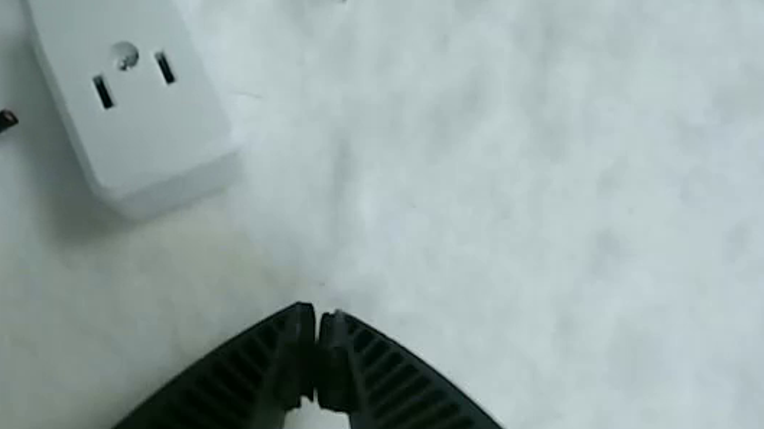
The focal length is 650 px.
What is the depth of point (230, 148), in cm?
12.5
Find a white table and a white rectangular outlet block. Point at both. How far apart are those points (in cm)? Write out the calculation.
White table: at (574, 114), depth ≈ 14.7 cm
White rectangular outlet block: at (133, 75), depth ≈ 12.5 cm
Offset across the image ≈ 9.2 cm
Depth offset = 14.7 − 12.5 = 2.2 cm
Distance = √(offset across the image² + depth offset²) = √(9.2² + 2.2²) = 9.5 cm
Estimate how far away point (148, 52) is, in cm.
12.6
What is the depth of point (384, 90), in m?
0.147
